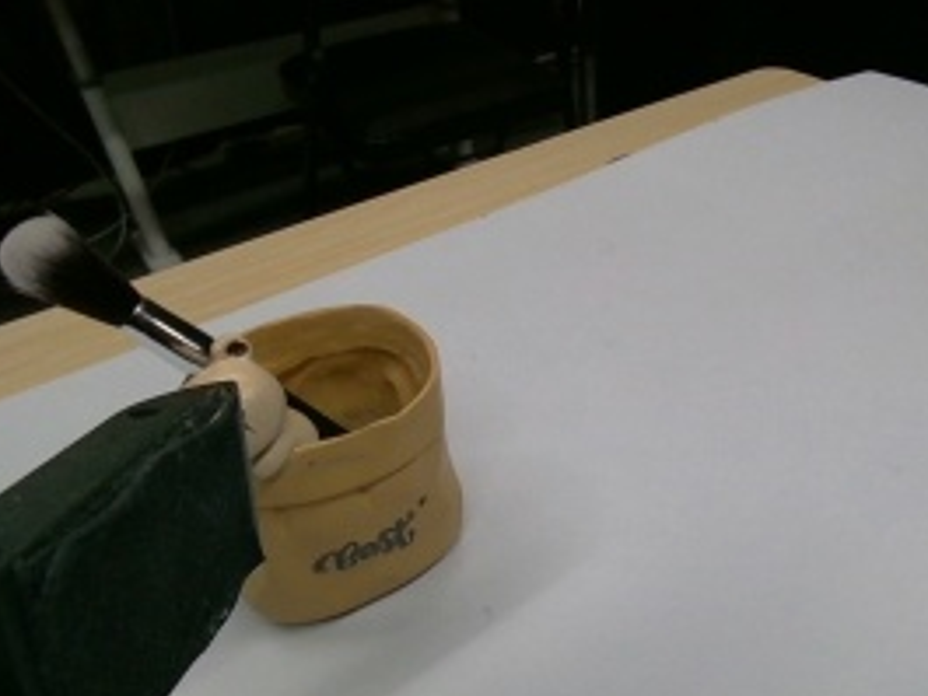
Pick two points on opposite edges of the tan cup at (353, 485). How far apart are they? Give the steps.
Physical size ≈ 9.8 cm
Endpoints: (353, 309), (353, 606)
Apparent size = 606 - 309 = 297 px
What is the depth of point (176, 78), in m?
1.445
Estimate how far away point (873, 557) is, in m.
0.270
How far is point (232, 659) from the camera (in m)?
0.242
